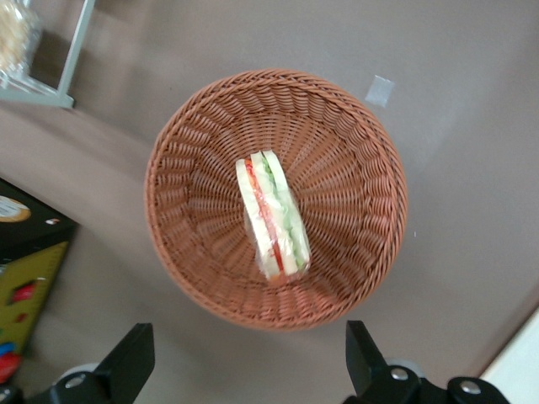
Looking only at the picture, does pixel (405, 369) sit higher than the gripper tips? No.
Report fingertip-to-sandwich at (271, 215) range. Around 17 centimeters.
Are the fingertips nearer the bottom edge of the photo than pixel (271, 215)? Yes.
